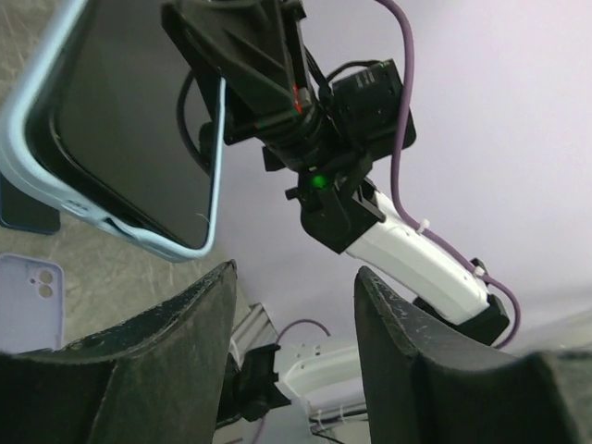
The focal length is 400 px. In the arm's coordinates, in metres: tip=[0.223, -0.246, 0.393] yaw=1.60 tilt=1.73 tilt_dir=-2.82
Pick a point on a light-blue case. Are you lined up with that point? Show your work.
Light-blue case: at (22, 170)
Where the gripper would land if lowered straight down: left of the picture
Gap right in the picture ≈ -0.079 m, after correcting for the viewing angle (in raw pixels, the point is right of the landing spot)
Gap up in the picture ≈ -0.030 m
Picture right, in the arm's axes = (cos(yaw), sin(yaw)) = (cos(1.60), sin(1.60)) = (-0.029, 1.000)
Picture up, in the arm's axes = (-sin(yaw), cos(yaw)) = (-1.000, -0.029)
Move = gap right × picture right + gap up × picture up = -0.079 × (-0.029, 1.000) + (-0.030) × (-1.000, -0.029) = (0.032, -0.078) m
Goal = tip + move = (0.223, -0.246) + (0.032, -0.078) = (0.255, -0.324) m
Distance to move = √(0.032² + (-0.078)²) = 0.084 m
Lined up (within 0.02 m)? 0.084 ≥ 0.02, so no
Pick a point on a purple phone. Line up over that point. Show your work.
Purple phone: at (25, 307)
Where the gripper would land if lowered straight down: left of the picture
Gap right in the picture ≈ 0.030 m
Gap up in the picture ≈ 0.194 m
Picture right, in the arm's axes = (cos(yaw), sin(yaw)) = (cos(1.60), sin(1.60)) = (-0.029, 1.000)
Picture up, in the arm's axes = (-sin(yaw), cos(yaw)) = (-1.000, -0.029)
Move = gap right × picture right + gap up × picture up = 0.030 × (-0.029, 1.000) + 0.194 × (-1.000, -0.029) = (-0.195, 0.024) m
Goal = tip + move = (0.223, -0.246) + (-0.195, 0.024) = (0.028, -0.222) m
Distance to move = √((-0.195)² + 0.024²) = 0.196 m
Lined up already (within 0.02 m)? 0.196 ≥ 0.02, so no
